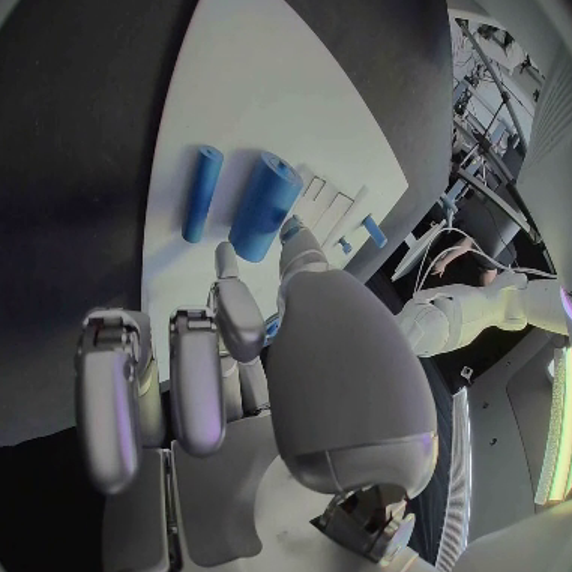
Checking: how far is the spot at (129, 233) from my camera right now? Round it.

I'd say 10 cm.

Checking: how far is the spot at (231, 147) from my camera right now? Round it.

I'd say 11 cm.

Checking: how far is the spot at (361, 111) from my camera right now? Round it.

I'd say 15 cm.

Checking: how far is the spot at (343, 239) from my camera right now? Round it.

I'd say 29 cm.

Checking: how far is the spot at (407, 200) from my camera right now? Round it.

I'd say 39 cm.

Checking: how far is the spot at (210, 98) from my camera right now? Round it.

I'd say 8 cm.

